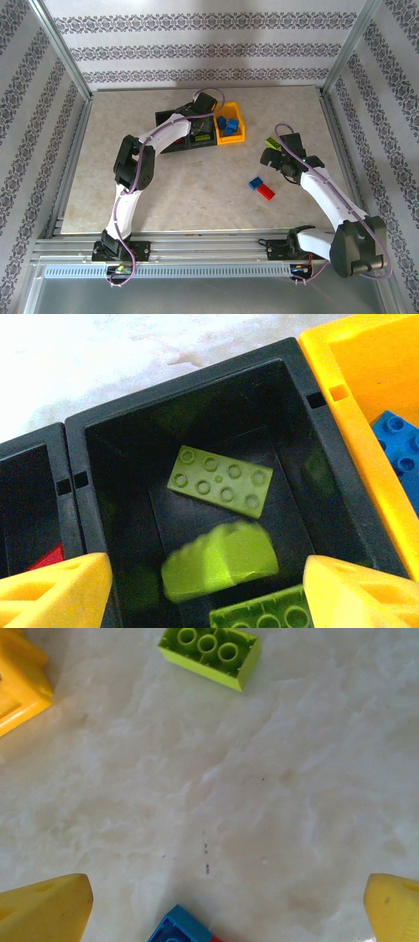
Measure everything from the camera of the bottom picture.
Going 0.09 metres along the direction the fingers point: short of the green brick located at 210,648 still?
Yes.
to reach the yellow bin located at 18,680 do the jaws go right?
No.
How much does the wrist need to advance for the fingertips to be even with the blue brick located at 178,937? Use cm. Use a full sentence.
To be level with the blue brick located at 178,937, the gripper must still advance 4.6 centimetres.
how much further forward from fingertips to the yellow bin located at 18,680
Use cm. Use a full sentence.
The along-axis distance from the fingertips to the yellow bin located at 18,680 works out to 12.9 centimetres.
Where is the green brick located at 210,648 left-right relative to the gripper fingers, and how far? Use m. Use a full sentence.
The arm's lateral step to align the jaws with the green brick located at 210,648 is 0.012 metres to the left.
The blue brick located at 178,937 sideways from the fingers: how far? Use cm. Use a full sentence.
I need to move sideways to line up with the blue brick located at 178,937, and the move is 3.1 centimetres to the left.
